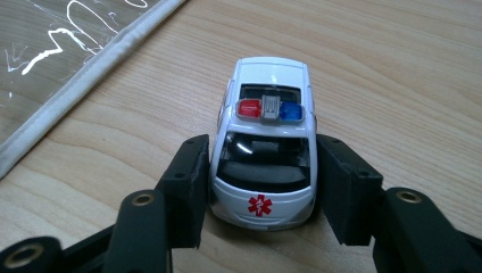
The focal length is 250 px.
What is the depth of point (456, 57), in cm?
15.2
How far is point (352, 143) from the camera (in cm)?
12.1
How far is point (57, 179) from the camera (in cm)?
11.1
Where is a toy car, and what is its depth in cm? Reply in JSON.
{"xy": [263, 158], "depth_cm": 8.1}
